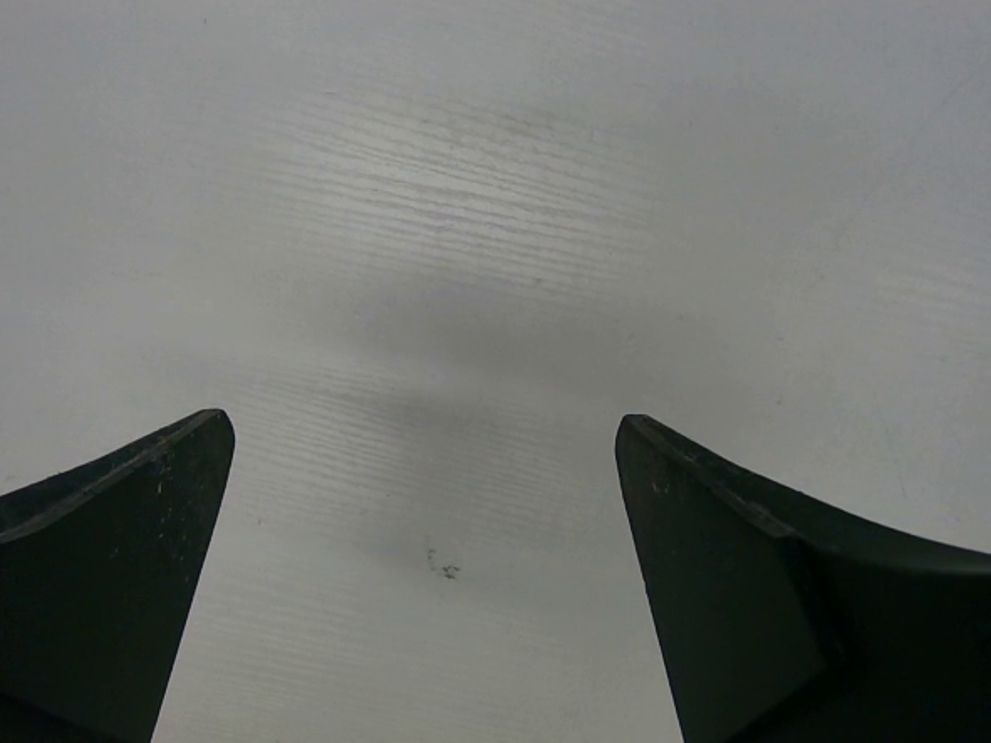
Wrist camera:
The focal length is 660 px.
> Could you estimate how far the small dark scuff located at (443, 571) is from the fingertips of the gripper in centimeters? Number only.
16
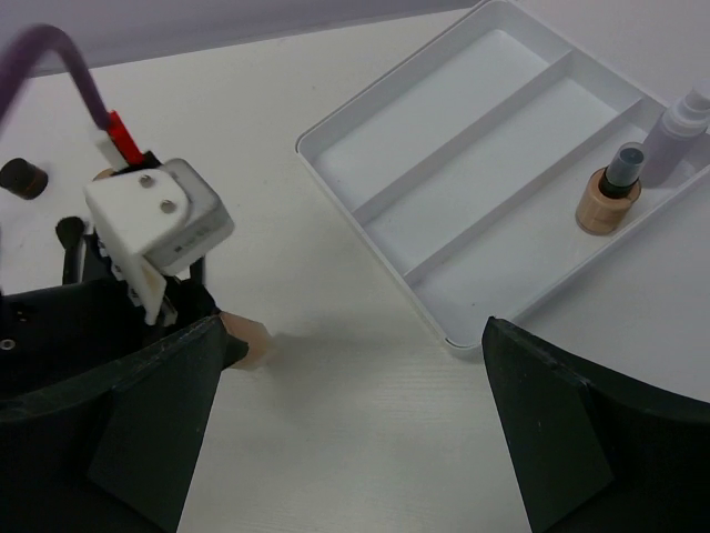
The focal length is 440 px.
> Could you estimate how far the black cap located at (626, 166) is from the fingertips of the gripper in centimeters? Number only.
25
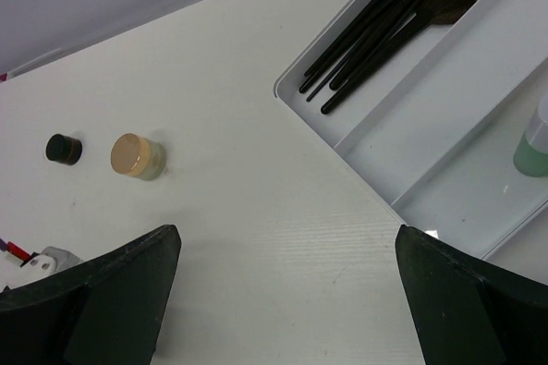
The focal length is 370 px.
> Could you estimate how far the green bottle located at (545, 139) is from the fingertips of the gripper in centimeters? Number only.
19
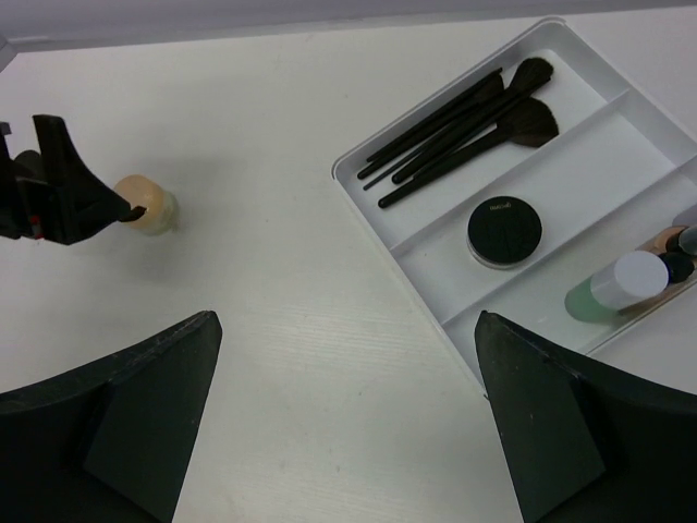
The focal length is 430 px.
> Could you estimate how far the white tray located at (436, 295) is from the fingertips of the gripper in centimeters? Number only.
26
